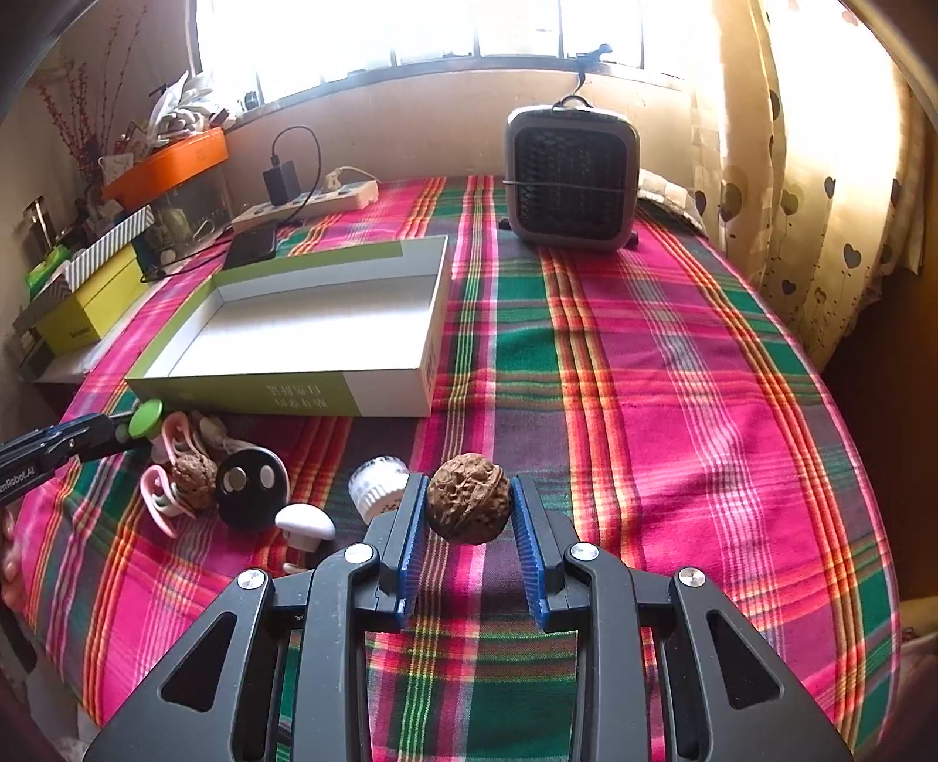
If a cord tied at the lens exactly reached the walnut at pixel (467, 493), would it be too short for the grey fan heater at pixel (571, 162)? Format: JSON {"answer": "yes"}
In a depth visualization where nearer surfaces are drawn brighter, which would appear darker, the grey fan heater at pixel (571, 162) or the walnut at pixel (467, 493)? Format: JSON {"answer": "the grey fan heater"}
